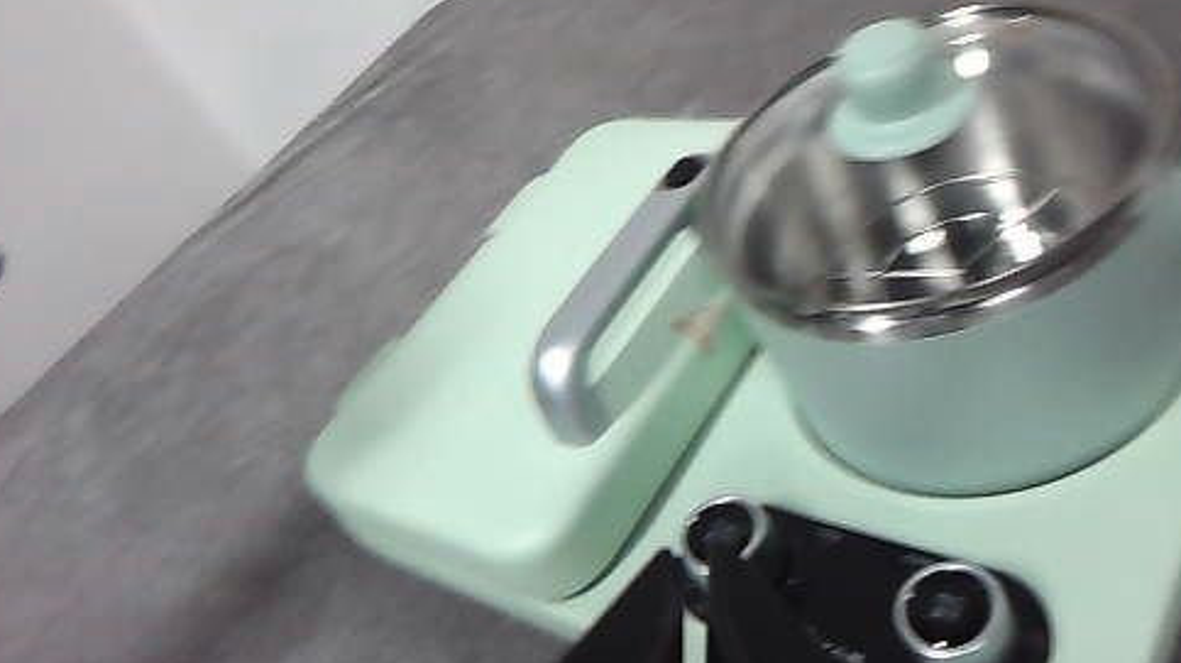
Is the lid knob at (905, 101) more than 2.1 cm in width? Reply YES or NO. YES.
